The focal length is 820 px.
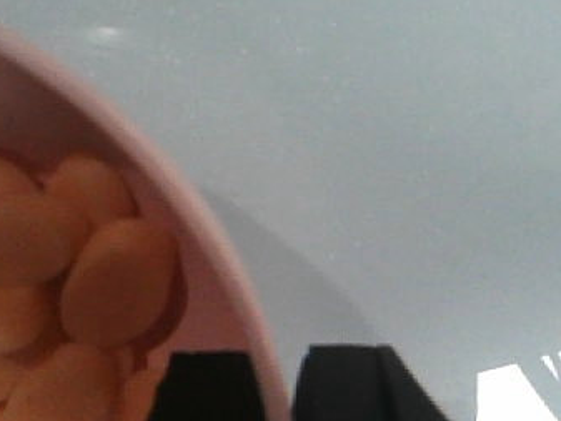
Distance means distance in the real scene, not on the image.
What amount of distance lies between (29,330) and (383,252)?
6.5cm

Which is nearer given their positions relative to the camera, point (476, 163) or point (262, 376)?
point (262, 376)

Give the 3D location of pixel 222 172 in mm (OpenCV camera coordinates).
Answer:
(-11, -7, 154)

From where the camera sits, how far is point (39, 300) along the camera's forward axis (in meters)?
0.14

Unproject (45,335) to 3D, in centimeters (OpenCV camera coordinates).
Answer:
(-4.0, 2.1, 14.0)

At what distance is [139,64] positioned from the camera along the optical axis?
15.3cm

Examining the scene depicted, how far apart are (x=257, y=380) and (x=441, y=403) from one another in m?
0.07

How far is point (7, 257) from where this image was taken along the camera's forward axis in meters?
0.14

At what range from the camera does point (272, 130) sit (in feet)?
0.50

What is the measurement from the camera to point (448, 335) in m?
0.15

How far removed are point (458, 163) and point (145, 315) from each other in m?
0.06

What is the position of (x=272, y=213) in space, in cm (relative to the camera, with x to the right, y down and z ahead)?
(-0.2, 0.1, 15.5)

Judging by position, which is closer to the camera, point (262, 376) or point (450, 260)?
point (262, 376)

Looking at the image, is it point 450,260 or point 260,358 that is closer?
point 260,358

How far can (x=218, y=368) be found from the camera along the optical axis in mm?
103

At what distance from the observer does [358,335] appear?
15.6 cm

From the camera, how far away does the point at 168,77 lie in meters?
0.15

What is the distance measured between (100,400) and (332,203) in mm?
54

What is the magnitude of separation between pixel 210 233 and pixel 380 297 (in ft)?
0.11

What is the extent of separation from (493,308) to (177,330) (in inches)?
2.30

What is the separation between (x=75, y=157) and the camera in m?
0.14
